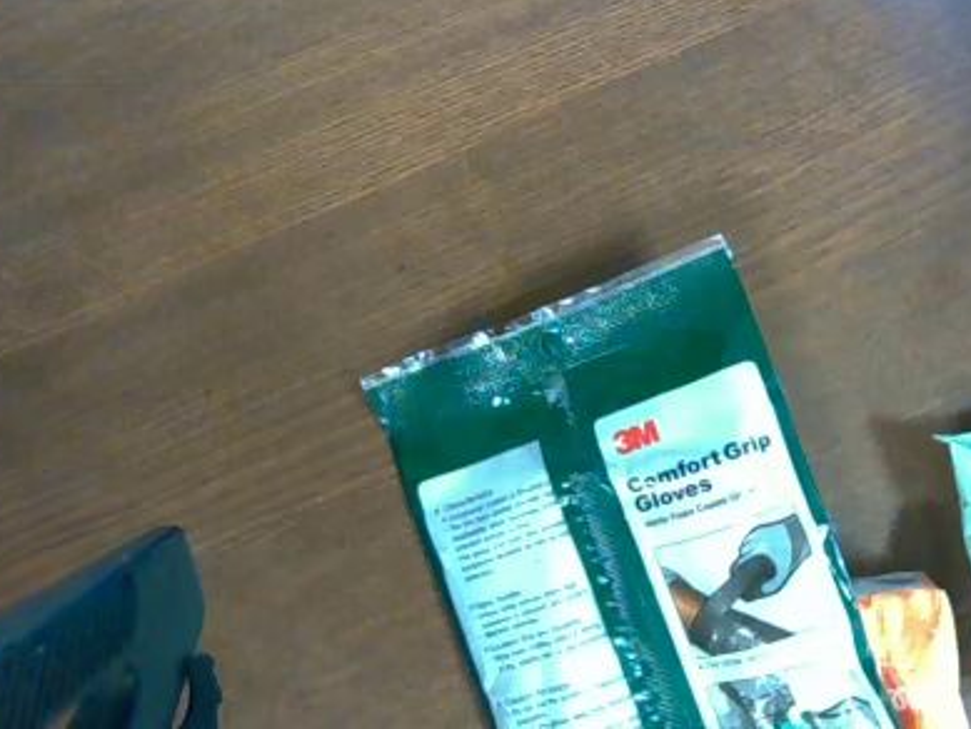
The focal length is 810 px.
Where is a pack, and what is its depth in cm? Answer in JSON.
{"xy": [620, 515], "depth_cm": 27.4}
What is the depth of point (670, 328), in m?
0.279
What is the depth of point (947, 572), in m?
0.296
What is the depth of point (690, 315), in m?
0.279
